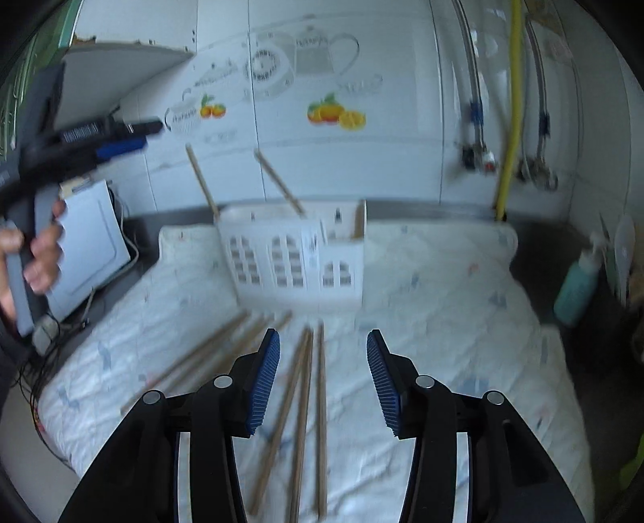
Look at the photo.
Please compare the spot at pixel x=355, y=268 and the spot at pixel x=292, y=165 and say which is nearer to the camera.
spot at pixel x=355, y=268

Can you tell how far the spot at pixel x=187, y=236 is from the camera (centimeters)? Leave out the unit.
50.7

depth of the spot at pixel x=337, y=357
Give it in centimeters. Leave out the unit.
27.8

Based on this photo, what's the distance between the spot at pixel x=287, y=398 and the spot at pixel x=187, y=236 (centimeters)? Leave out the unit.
44.3

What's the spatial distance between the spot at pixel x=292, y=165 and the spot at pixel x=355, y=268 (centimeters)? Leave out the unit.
24.1

